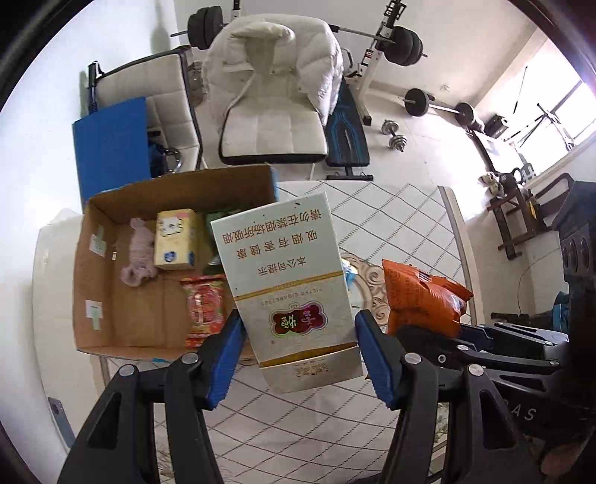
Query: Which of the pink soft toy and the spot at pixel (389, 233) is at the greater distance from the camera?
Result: the spot at pixel (389, 233)
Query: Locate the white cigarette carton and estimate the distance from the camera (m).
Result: (287, 283), 0.104 m
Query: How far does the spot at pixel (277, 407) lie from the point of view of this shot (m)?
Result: around 0.333 m
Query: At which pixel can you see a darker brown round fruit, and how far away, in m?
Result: no darker brown round fruit visible
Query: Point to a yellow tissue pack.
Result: (175, 238)
